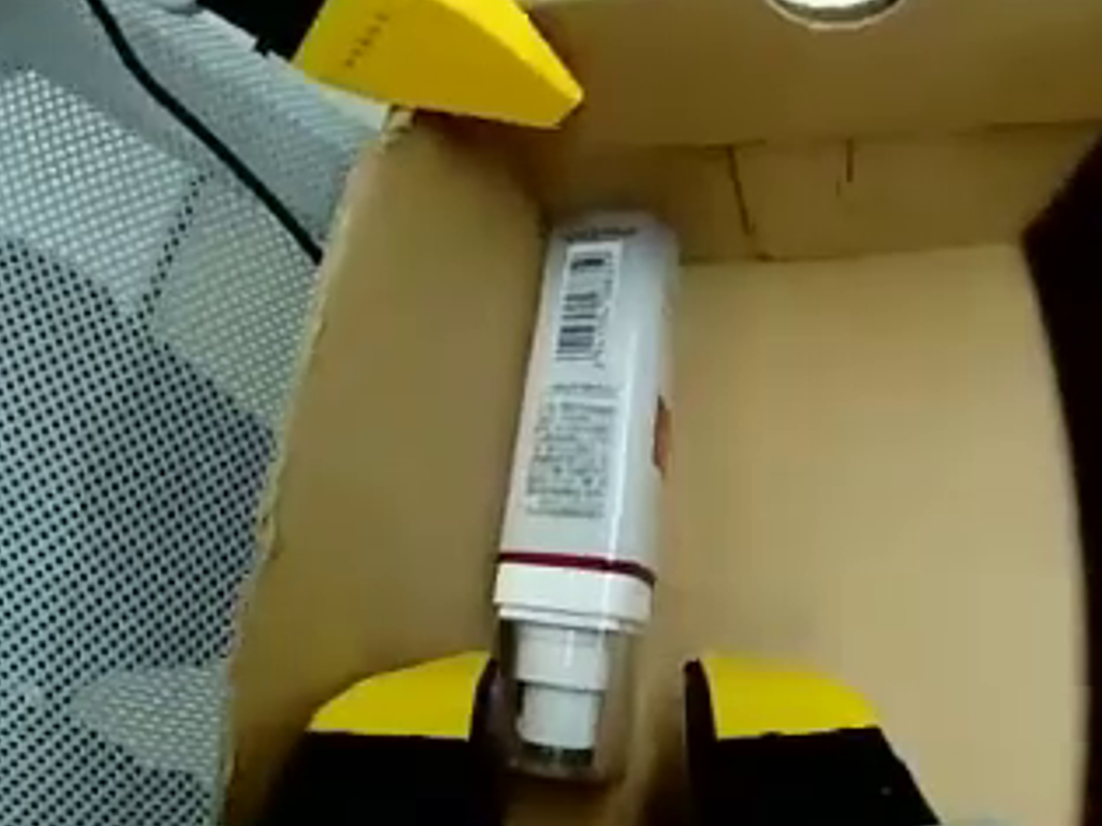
- the white tube seen at (571, 593)_width (cm): 2.8
